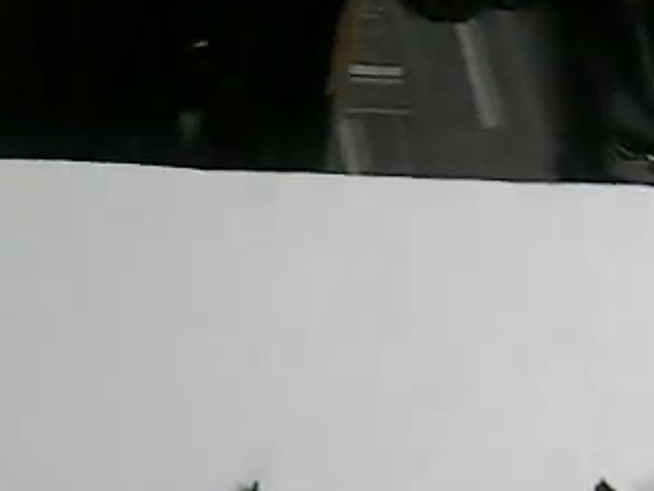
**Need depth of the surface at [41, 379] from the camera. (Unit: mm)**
379

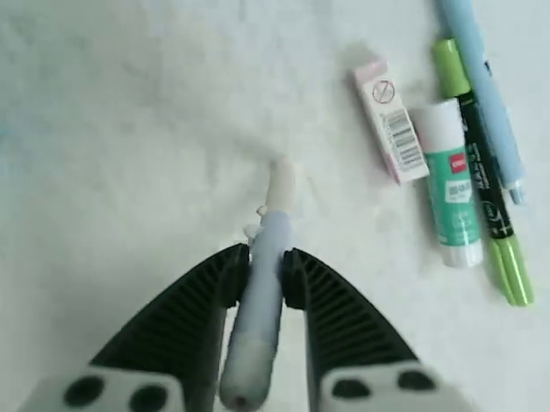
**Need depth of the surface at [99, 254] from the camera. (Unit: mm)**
217

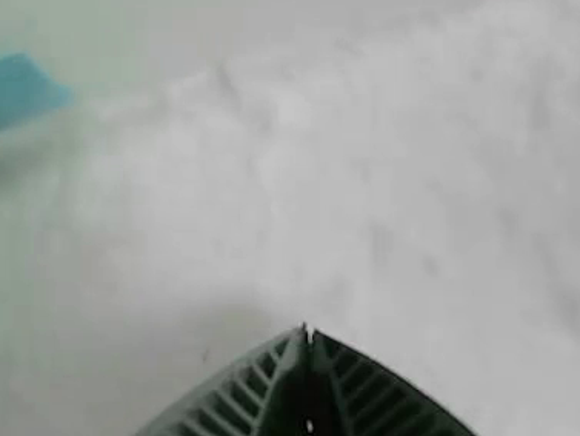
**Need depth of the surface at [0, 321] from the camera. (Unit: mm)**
160

